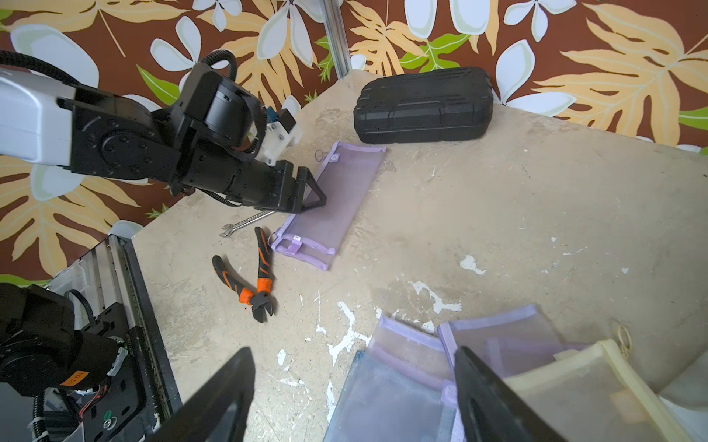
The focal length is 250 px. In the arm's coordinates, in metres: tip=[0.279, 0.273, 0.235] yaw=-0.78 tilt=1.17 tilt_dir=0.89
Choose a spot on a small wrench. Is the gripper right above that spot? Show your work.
Small wrench: pixel (229, 227)
Spot straight below the gripper: (399, 411)
Gap right in the image ≈ -0.293 m
Gap up in the image ≈ 0.270 m
Image right, in the arm's axes = (cos(yaw), sin(yaw)) = (cos(-0.78), sin(-0.78)) = (0.711, -0.703)
Image up, in the arm's axes = (-sin(yaw), cos(yaw)) = (0.703, 0.711)
Move = gap right · image right + gap up · image up = -0.293 · (0.711, -0.703) + 0.270 · (0.703, 0.711) = (-0.019, 0.398) m
Target = tip + move = (0.279, 0.273) + (-0.019, 0.398) = (0.260, 0.671) m
Distance to move = √((-0.019)² + 0.398²) = 0.398 m
Lined up (within 0.02 m)? 0.398 ≥ 0.02, so no
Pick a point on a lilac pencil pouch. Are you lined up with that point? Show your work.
Lilac pencil pouch: pixel (313, 231)
Spot straight below the gripper: (399, 411)
Gap right in the image ≈ -0.119 m
Gap up in the image ≈ 0.234 m
Image right, in the arm's axes = (cos(yaw), sin(yaw)) = (cos(-0.78), sin(-0.78)) = (0.711, -0.703)
Image up, in the arm's axes = (-sin(yaw), cos(yaw)) = (0.703, 0.711)
Move = gap right · image right + gap up · image up = -0.119 · (0.711, -0.703) + 0.234 · (0.703, 0.711) = (0.080, 0.250) m
Target = tip + move = (0.279, 0.273) + (0.080, 0.250) = (0.359, 0.523) m
Distance to move = √(0.080² + 0.250²) = 0.262 m
Lined up (within 0.02 m)? 0.262 ≥ 0.02, so no
